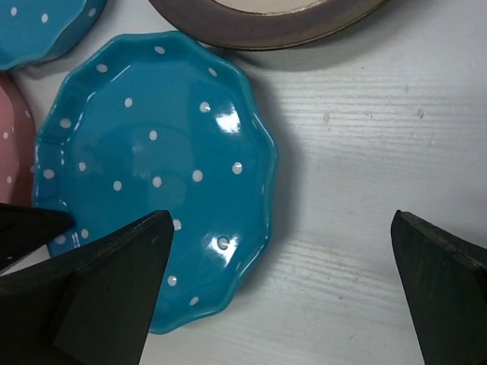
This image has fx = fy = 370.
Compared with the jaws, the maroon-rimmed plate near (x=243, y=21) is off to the left.
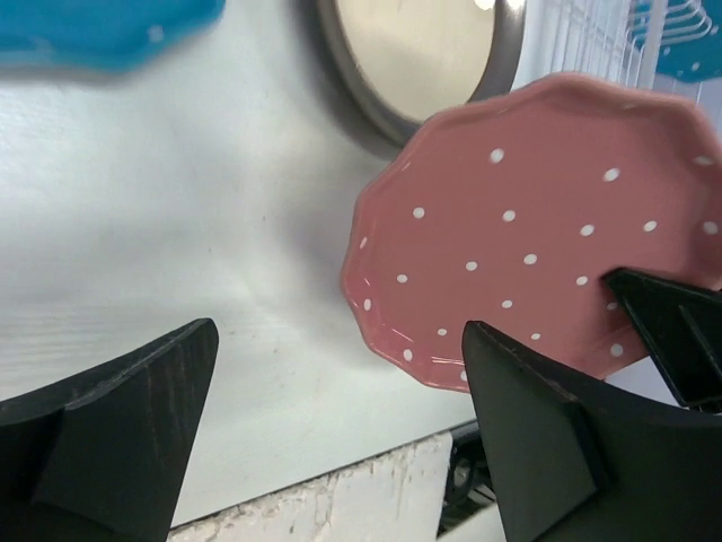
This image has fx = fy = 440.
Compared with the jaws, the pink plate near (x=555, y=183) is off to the right.
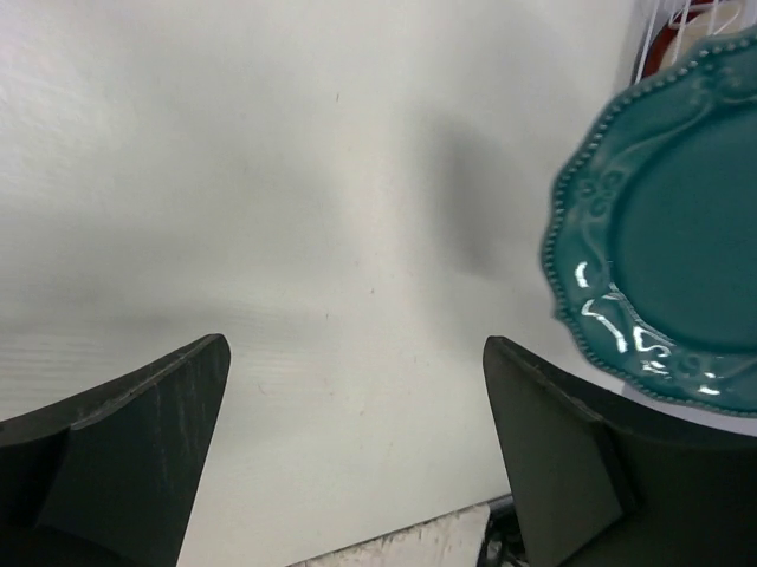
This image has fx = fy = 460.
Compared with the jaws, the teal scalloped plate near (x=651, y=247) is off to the right.
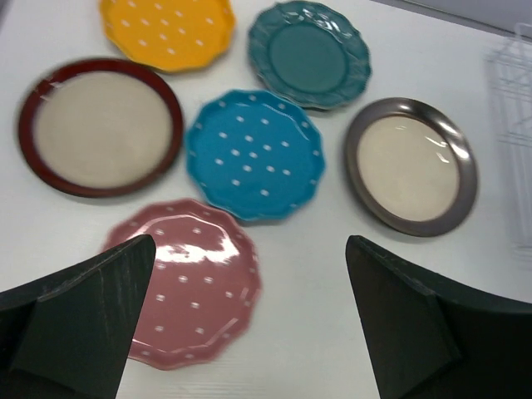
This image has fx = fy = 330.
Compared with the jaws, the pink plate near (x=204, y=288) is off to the left.
